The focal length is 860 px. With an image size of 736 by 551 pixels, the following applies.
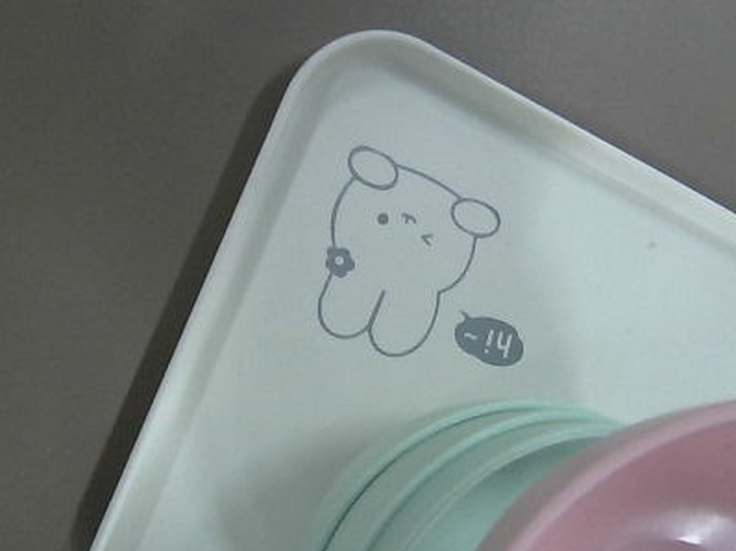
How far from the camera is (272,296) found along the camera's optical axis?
0.921 feet

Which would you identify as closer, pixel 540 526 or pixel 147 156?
pixel 540 526

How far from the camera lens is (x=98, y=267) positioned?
0.867 ft

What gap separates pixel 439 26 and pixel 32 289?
15.7 centimetres

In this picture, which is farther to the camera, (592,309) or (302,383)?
(592,309)

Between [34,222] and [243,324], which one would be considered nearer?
[34,222]

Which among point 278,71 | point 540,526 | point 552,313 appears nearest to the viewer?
point 540,526

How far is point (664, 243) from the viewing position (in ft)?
1.07

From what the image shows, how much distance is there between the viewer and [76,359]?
0.26m

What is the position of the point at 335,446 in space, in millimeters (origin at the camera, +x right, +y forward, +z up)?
(-11, 291, -58)

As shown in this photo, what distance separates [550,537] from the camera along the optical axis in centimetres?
19.5

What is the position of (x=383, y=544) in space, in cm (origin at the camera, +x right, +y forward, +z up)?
(0.4, 23.6, -7.5)

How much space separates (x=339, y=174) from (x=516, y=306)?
0.08 meters

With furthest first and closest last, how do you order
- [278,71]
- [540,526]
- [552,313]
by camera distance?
[552,313]
[278,71]
[540,526]

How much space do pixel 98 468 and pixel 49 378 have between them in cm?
3.3

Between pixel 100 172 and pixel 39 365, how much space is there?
61 mm

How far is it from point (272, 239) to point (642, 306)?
0.14 metres

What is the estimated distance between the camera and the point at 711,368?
1.110ft

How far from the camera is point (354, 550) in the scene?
24.1cm

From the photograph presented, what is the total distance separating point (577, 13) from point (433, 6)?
0.181ft

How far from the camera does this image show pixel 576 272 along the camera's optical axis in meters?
0.32

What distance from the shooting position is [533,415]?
0.960ft

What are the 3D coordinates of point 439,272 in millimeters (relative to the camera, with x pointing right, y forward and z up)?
(25, 299, 1)
